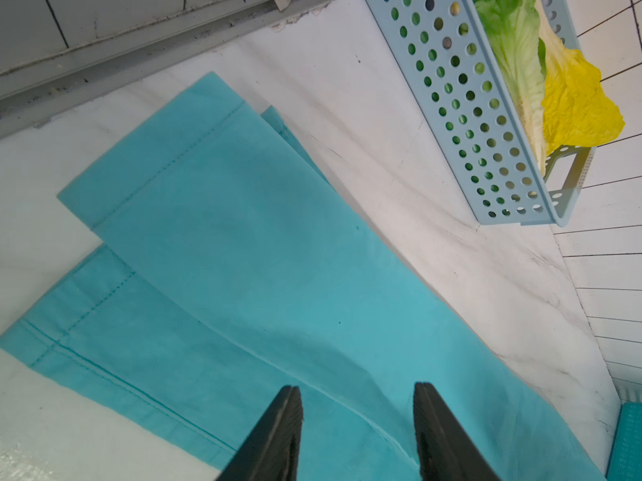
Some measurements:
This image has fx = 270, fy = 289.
How long would a straight line from pixel (288,298) to pixel (75,242) be in metres? Answer in JSON. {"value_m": 0.111}
I want to know how far pixel (127,224) is from the camera. (Unit: metres) Answer in JSON. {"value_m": 0.152}
I want to know how far pixel (193,366) is from pixel (127,224). (Unit: metres) Answer in JSON. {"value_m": 0.081}
For my depth test, please say which of pixel (193,366) and pixel (603,227) is the farther object. Answer in JSON. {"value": "pixel (603,227)"}
Depth to pixel (339,434), please. (Unit: metres) Answer in JSON. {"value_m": 0.205}
Using depth, how far is pixel (339,434) from pixel (603,227) in metres? Answer in JSON. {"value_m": 0.488}
Pixel (75,242) — depth in metres? Answer in JSON. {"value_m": 0.148}
Identify whichever of pixel (458,130) and pixel (288,298) lies farther from the camera. Answer in JSON. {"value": "pixel (458,130)"}
